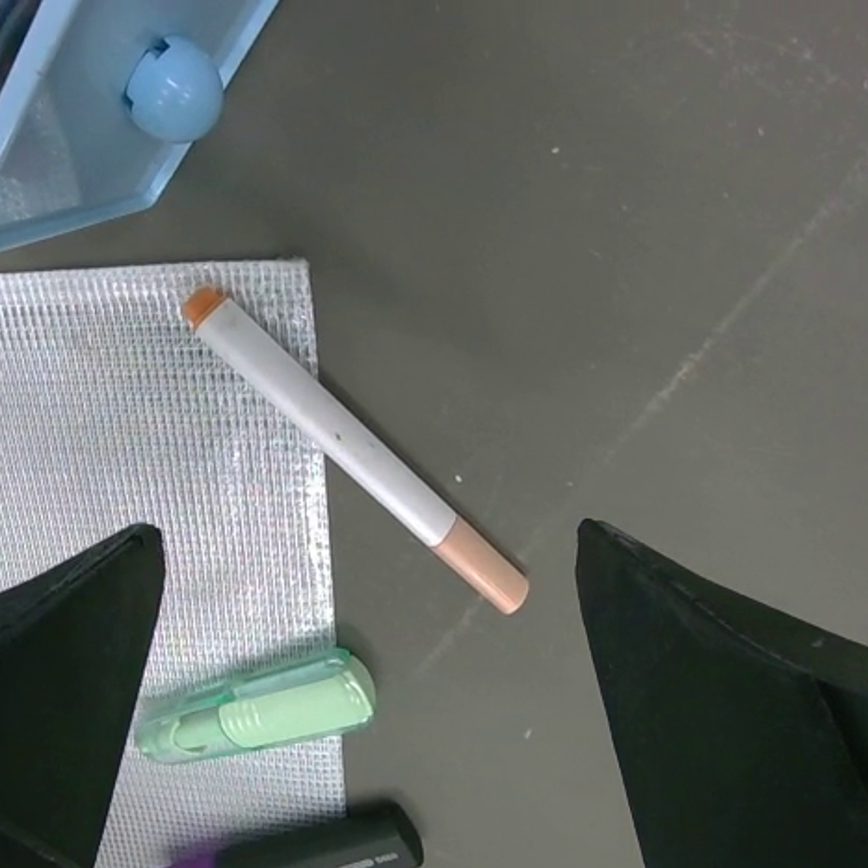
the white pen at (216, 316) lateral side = Left.
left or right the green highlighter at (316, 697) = Left.
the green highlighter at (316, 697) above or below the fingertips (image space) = Below.
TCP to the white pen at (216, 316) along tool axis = 2.5 inches.
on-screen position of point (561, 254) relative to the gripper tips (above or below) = Above.
